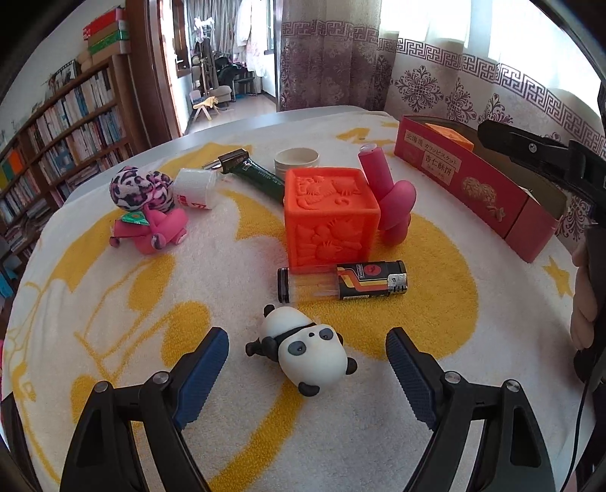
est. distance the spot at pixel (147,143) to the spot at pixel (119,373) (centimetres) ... 149.5
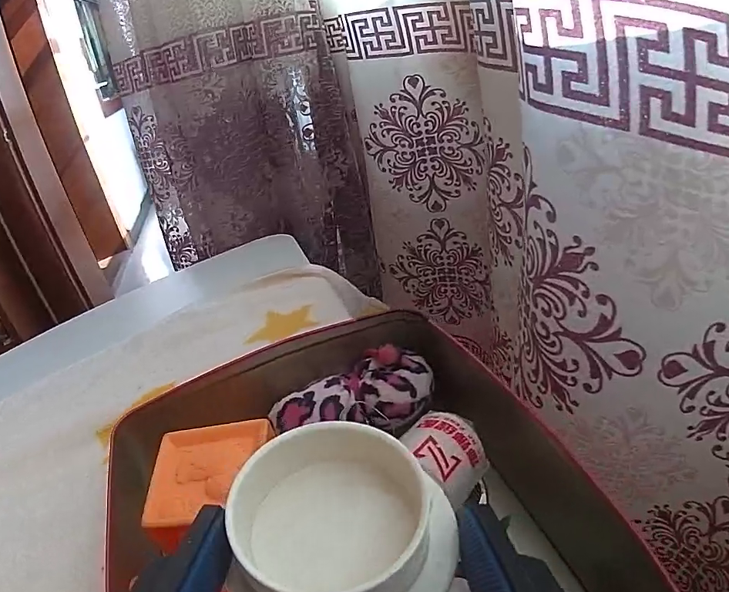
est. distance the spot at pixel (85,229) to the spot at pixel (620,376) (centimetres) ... 267.3
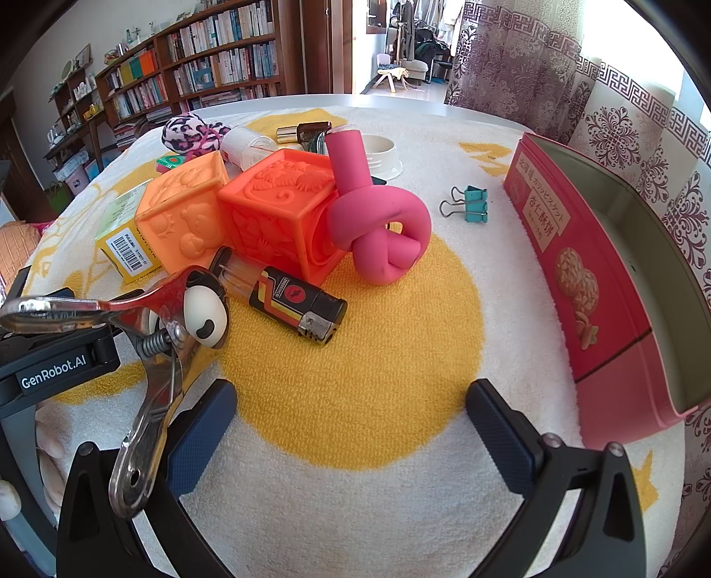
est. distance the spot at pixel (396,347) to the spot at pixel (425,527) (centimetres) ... 8.3
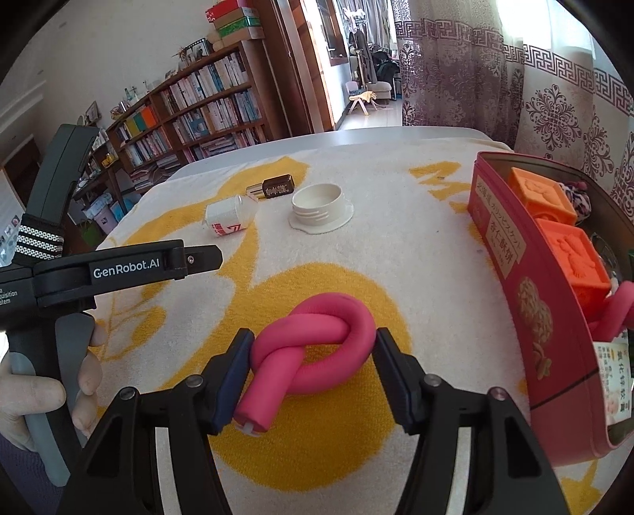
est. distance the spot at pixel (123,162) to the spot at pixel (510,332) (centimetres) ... 261.2
